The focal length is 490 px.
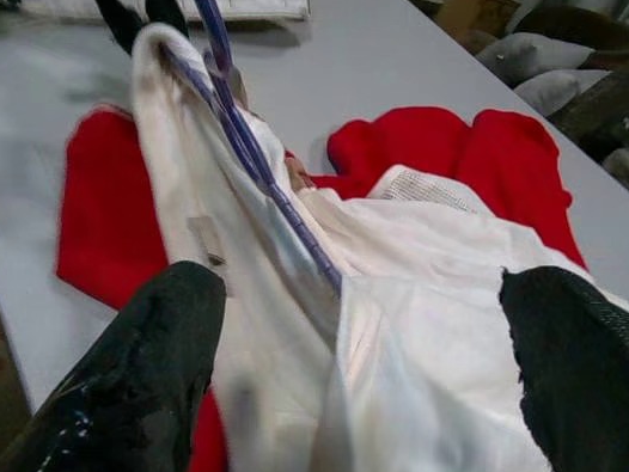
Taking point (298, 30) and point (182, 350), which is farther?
point (298, 30)

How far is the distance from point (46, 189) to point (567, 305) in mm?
284

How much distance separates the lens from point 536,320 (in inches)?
3.45

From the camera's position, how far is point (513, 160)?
0.491m

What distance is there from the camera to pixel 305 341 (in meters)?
0.222

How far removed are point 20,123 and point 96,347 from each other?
0.992 ft

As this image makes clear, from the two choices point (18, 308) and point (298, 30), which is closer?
point (18, 308)

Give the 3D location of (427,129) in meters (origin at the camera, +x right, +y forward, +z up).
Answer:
(0.116, 0.492, 0.109)

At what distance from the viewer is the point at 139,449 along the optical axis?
62 millimetres

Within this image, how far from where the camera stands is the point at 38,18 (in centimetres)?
39.1

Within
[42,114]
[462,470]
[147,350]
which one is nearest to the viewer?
[147,350]

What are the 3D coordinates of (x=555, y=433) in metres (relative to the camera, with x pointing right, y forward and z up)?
(0.041, 0.078, -0.033)

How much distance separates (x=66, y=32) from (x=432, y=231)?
0.334 metres

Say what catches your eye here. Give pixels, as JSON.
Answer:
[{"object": "purple hanger", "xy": [250, 149]}]

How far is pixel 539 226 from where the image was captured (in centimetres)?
44.0

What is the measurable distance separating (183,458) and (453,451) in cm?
14.0

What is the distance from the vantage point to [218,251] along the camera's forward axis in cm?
24.3

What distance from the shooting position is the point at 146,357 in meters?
0.067
